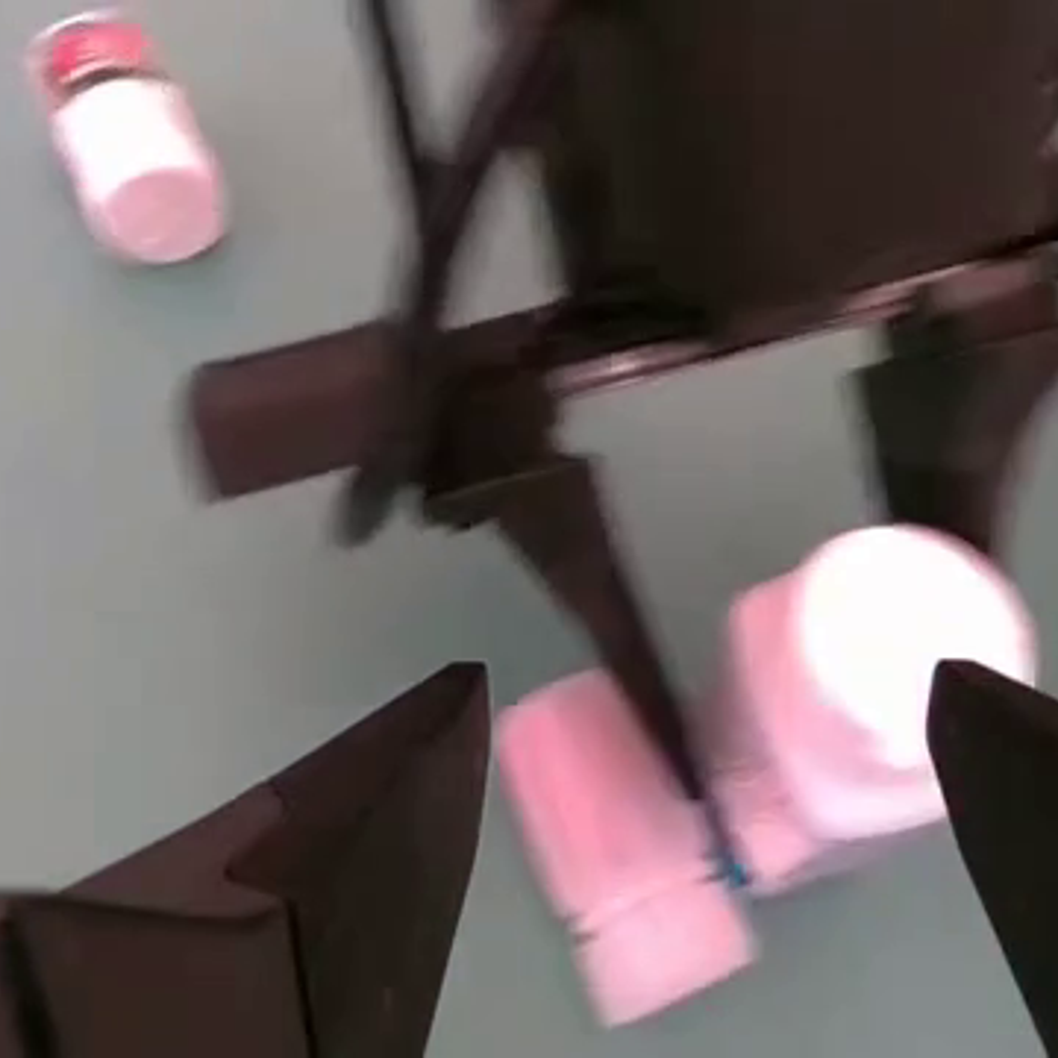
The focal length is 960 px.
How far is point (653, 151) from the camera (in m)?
0.121
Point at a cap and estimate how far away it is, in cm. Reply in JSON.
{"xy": [674, 944], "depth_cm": 17.2}
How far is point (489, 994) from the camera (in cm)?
19.0
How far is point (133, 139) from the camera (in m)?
0.247
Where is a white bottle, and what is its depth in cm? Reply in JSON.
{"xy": [894, 603], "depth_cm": 15.3}
